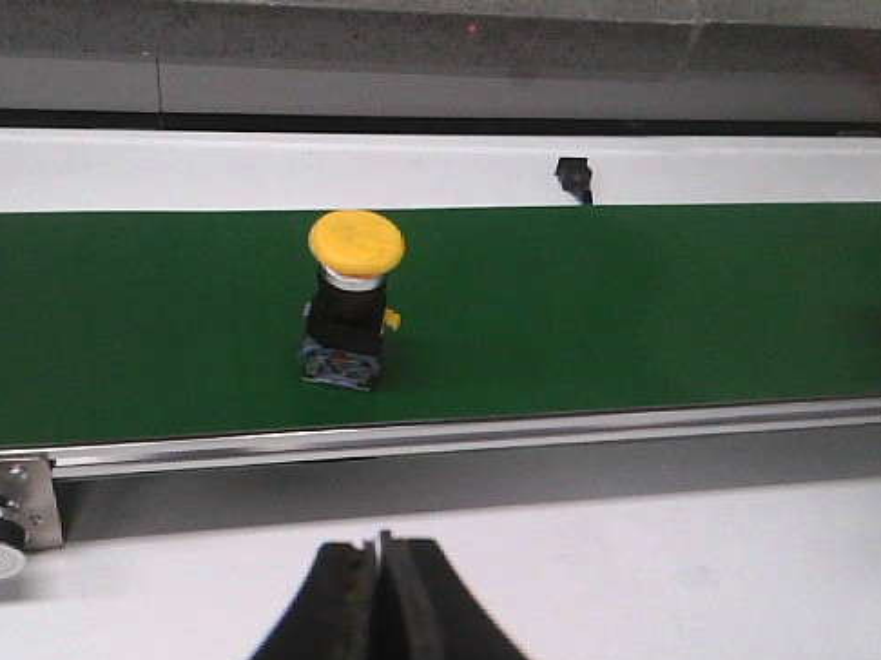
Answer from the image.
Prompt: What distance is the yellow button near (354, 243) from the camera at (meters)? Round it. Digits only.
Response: 0.35

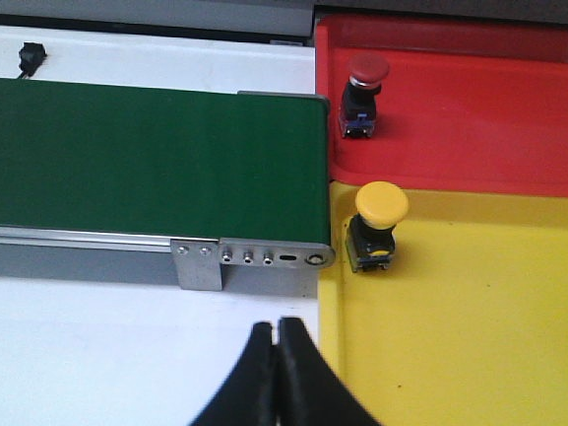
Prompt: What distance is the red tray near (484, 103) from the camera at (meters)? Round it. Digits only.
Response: 0.52

